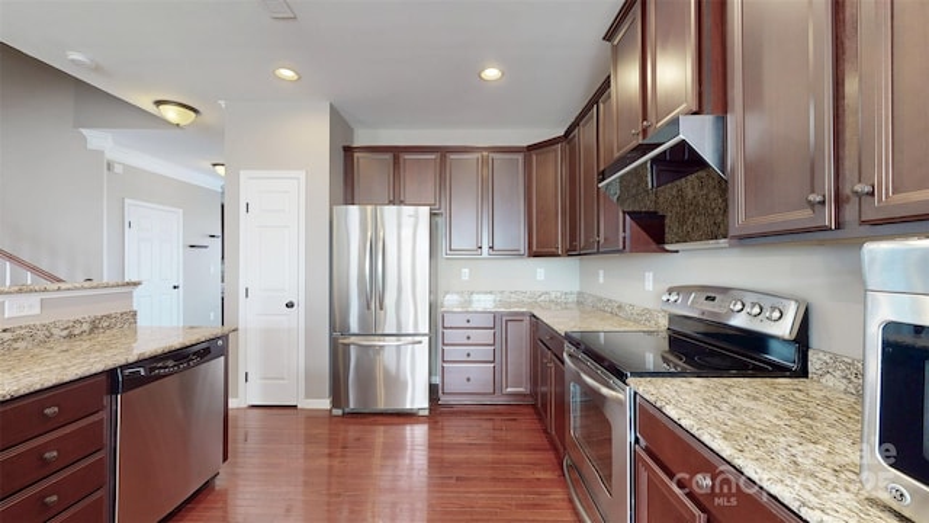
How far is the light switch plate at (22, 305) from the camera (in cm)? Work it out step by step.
Edge pixels: (3, 308), (41, 305)
Physical span ≈ 16.7 cm
Span in the image = √((41 - 3)² + (308 - 305)²) = 38 px
Focal length ≈ 410 px
Distance = focal length × physical span / span in the image = 410 × 16.7 / 38 = 180.2 cm
